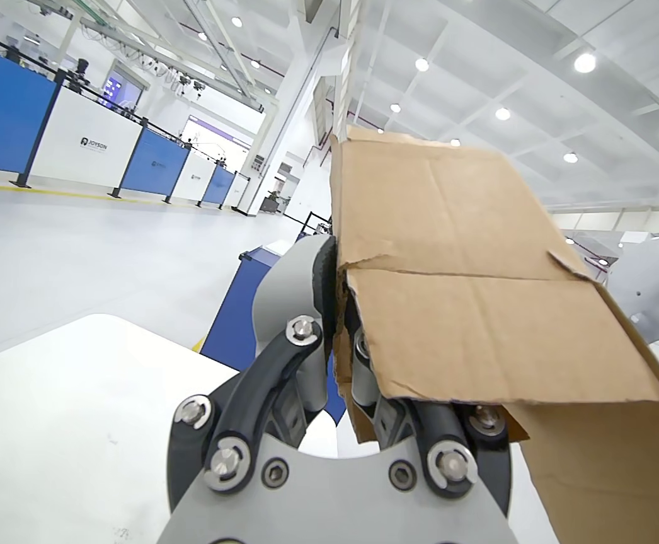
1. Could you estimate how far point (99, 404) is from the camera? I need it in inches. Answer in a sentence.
The z-distance from the camera to point (99, 404) is 18.0 in.
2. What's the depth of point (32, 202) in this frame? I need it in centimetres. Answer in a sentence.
The distance between the lens and point (32, 202) is 260.7 cm.
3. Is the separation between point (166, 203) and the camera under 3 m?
no
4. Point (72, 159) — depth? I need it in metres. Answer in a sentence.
Point (72, 159) appears at a camera distance of 3.189 m.
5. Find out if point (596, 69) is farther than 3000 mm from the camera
yes
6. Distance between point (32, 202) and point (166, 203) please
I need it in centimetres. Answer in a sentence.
Between point (32, 202) and point (166, 203), the distance is 272.0 cm.
